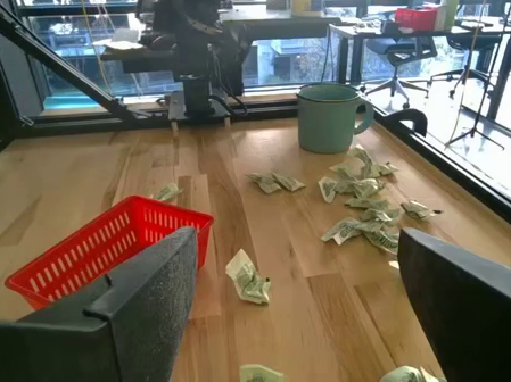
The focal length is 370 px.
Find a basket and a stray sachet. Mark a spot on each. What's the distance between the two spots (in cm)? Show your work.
Basket: at (141, 218), depth ≈ 41.8 cm
Stray sachet: at (253, 285), depth ≈ 37.6 cm
Gap in the image plane ≈ 14.2 cm
Depth gap = 41.8 − 37.6 = 4.2 cm
Total distance = √(gap in the image plane² + depth gap²) = √(14.2² + 4.2²) = 14.8 cm
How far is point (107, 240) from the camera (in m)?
0.391
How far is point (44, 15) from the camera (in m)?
2.488
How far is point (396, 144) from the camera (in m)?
0.676
